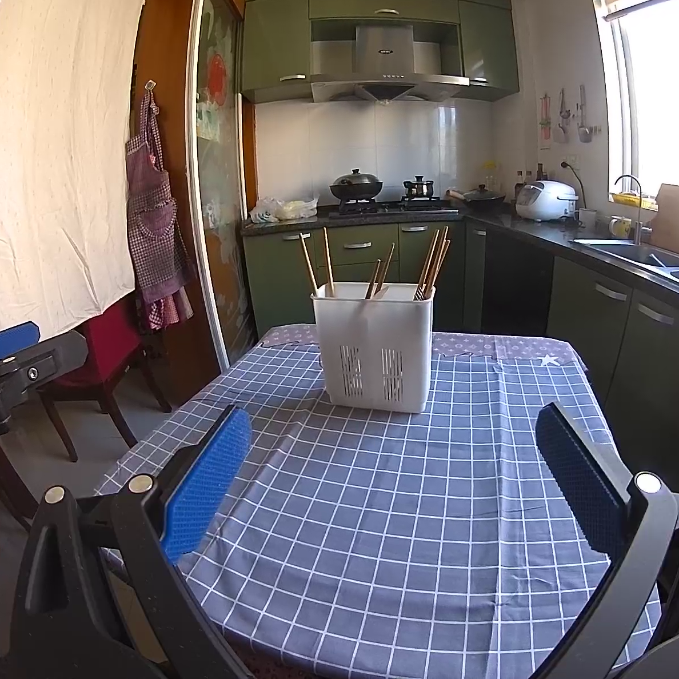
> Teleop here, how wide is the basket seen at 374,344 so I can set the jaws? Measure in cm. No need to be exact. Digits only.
14
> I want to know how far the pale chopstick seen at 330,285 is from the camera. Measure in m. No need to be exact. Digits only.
0.46
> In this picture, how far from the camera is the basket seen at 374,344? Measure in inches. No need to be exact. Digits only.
16
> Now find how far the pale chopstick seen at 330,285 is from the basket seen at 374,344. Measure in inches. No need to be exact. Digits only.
4
